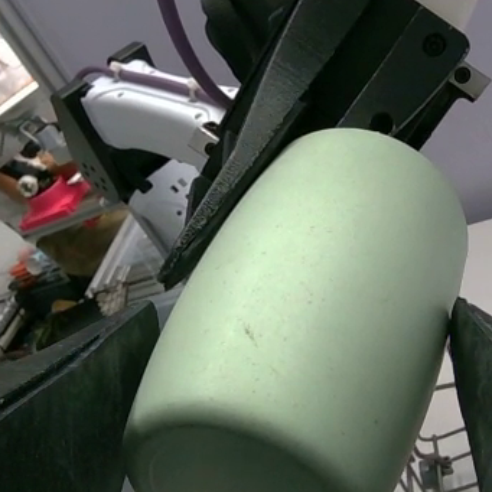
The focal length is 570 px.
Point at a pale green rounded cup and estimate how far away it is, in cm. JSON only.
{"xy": [286, 391], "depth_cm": 10.0}
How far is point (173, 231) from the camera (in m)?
0.547
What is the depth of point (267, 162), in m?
0.174
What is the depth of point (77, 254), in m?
1.555
